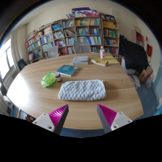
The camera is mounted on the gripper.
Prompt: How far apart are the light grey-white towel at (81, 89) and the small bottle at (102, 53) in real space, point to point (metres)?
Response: about 0.610 m

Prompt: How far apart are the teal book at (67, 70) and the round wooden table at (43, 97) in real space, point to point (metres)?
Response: about 0.403 m

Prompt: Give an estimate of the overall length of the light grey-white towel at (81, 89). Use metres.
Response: about 0.342 m

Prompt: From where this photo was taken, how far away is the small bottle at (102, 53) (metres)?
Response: about 0.772 m

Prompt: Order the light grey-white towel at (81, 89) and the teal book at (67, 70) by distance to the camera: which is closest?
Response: the light grey-white towel

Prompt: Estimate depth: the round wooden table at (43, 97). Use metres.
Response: about 0.481 m

